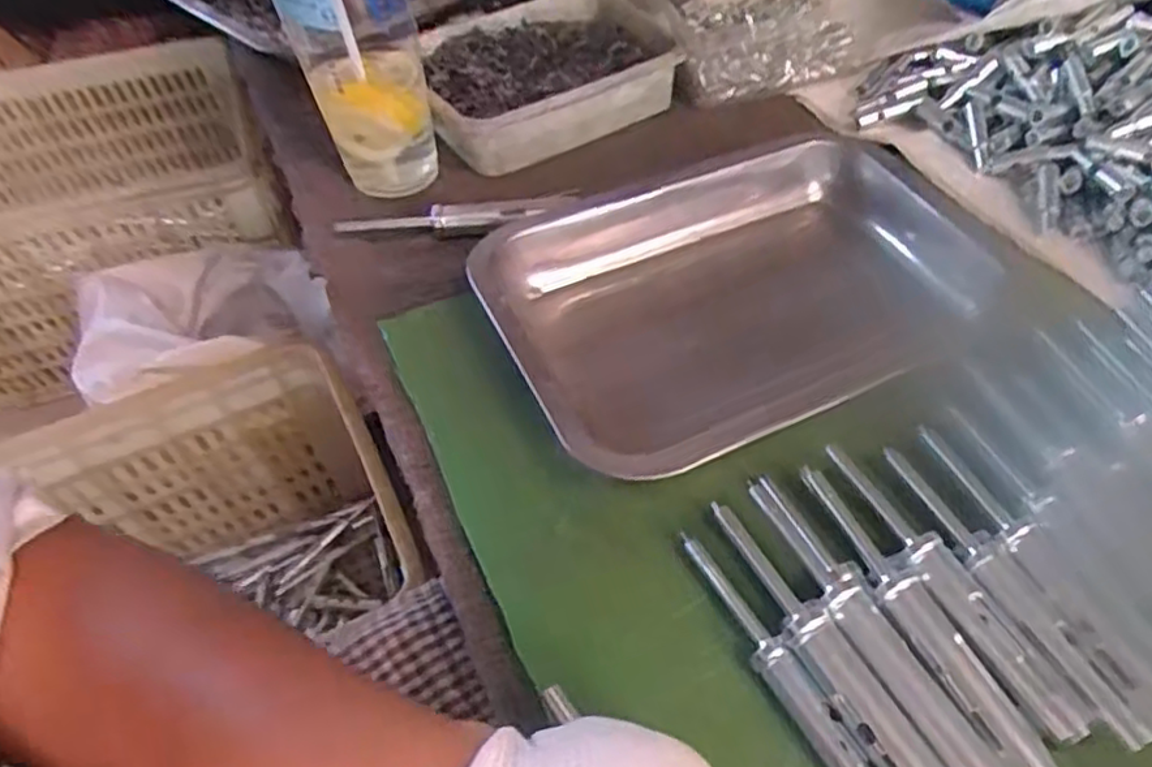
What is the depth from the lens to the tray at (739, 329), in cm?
43.0
